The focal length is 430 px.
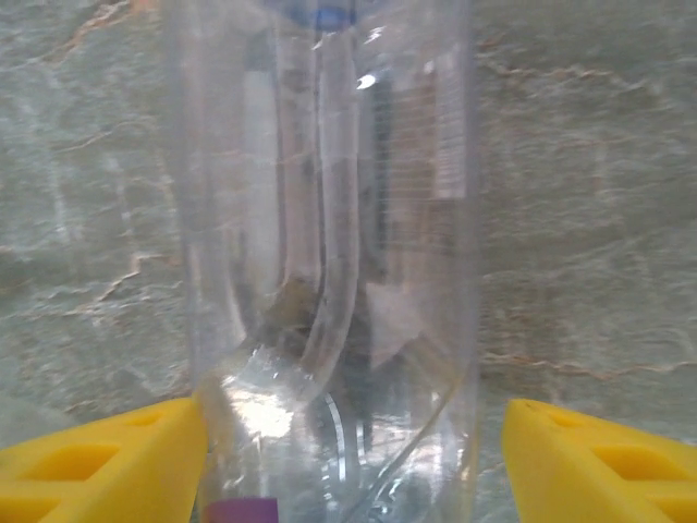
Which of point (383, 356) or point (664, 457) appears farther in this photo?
point (383, 356)

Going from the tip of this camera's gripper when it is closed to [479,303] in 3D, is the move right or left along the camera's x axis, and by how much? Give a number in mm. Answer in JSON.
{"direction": "right", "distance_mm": 32}

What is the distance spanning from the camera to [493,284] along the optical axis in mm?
107

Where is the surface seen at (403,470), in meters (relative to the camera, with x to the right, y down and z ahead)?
(0.014, 0.059, 0.117)

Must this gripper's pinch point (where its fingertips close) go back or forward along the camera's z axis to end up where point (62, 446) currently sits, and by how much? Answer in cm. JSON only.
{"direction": "back", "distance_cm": 2.4}

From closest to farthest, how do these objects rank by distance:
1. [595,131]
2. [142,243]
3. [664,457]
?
[664,457] < [595,131] < [142,243]

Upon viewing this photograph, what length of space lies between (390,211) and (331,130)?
0.025 m

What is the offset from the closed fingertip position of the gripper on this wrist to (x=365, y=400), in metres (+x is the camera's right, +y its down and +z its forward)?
(0.003, 0.004, 0.022)

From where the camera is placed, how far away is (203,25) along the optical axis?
0.357 feet

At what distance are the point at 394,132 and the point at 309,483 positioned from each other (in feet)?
0.325

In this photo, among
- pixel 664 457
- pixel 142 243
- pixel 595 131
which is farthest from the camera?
pixel 142 243

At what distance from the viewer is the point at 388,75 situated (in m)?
0.104

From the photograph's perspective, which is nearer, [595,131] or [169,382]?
[595,131]

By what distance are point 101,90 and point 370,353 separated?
0.336ft

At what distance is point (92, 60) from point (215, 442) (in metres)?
0.112

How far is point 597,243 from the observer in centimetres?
10.1

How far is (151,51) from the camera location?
11.2cm

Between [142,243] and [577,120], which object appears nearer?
[577,120]

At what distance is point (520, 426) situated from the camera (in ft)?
0.277

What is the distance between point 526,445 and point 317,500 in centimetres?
6.7

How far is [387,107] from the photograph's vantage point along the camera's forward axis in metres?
0.105

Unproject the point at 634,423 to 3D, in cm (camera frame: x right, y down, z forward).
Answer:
(7.1, 4.2, 10.6)

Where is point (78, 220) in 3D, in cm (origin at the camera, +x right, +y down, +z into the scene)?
(-7.9, -1.1, 12.2)

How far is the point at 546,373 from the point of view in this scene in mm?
108

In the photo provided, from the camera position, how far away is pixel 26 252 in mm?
126

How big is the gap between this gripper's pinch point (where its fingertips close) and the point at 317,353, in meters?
0.026

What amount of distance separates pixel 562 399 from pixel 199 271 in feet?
0.334
